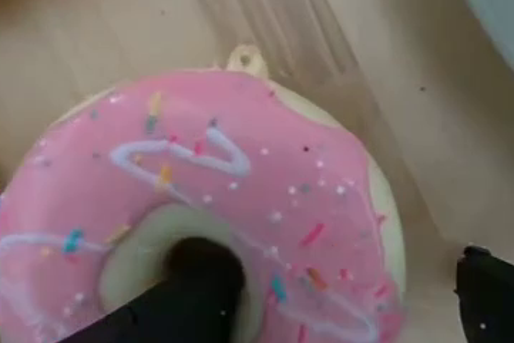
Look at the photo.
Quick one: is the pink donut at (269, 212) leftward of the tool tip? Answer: yes
